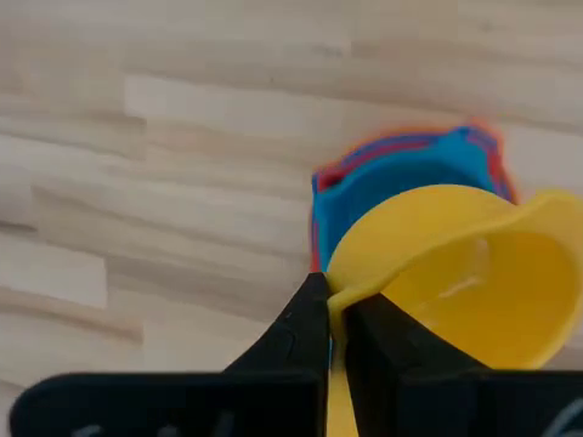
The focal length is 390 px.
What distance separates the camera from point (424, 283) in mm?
135

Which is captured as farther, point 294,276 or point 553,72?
point 294,276

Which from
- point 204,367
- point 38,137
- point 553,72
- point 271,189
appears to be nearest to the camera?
point 553,72

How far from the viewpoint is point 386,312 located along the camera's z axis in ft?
0.264

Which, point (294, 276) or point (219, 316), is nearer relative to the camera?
point (294, 276)

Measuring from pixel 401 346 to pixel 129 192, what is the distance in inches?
8.59

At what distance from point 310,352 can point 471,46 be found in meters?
0.174

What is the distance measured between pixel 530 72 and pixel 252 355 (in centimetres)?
18.6

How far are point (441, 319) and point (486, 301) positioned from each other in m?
0.016

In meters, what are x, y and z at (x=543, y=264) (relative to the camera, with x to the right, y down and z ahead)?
(0.079, 0.014, 0.123)

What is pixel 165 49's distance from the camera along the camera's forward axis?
0.697 feet

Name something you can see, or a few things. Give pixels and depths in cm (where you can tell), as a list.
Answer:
- blue cup (371, 187)
- yellow measuring cup (485, 285): 13.3 cm

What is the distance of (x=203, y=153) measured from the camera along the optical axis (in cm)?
22.7

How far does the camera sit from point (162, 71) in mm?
217

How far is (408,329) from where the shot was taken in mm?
73

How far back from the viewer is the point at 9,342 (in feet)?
1.027

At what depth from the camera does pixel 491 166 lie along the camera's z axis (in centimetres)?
19.2

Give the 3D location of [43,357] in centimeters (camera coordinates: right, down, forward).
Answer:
(-19.4, 10.8, 31.0)
